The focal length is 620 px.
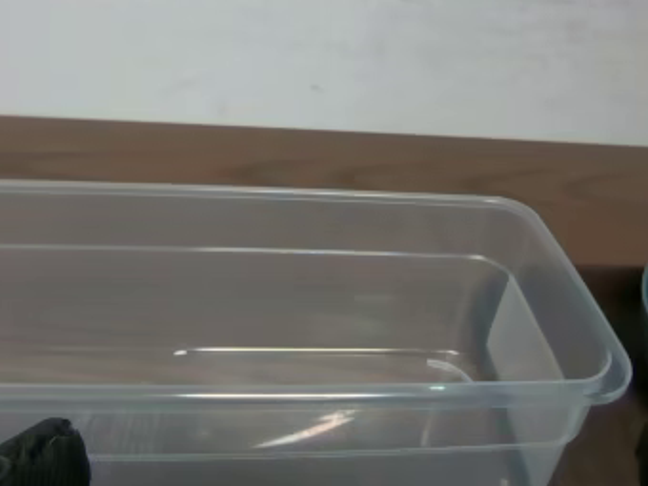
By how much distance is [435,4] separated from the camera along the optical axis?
0.55 meters

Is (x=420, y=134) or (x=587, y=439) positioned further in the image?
(x=420, y=134)

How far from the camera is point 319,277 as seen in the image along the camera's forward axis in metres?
0.32

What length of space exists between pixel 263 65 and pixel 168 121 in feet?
0.36

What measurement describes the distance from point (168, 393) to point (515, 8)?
498mm

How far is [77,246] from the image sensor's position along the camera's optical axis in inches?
12.08

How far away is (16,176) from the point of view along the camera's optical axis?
507 millimetres

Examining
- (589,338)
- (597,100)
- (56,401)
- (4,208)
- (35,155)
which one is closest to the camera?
(56,401)

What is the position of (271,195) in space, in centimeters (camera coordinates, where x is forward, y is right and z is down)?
(30.0, -2.5, -2.3)

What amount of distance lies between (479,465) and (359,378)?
11.4 centimetres

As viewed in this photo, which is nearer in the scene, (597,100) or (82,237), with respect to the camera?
(82,237)

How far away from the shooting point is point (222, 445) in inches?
8.16

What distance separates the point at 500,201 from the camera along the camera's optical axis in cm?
30.4

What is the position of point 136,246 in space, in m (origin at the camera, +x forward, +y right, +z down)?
(0.308, -0.091, 0.002)

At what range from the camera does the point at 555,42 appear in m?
0.57

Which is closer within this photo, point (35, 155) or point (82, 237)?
point (82, 237)

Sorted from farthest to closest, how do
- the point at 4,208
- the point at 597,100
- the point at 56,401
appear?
the point at 597,100 → the point at 4,208 → the point at 56,401

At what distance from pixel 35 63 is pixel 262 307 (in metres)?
0.39

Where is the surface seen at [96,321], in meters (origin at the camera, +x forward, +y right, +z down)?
(0.332, -0.119, 0.041)

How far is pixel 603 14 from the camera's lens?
55.7 cm

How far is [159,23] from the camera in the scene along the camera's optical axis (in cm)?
55.7

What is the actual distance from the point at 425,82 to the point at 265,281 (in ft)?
1.12

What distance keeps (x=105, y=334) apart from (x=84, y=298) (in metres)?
0.03
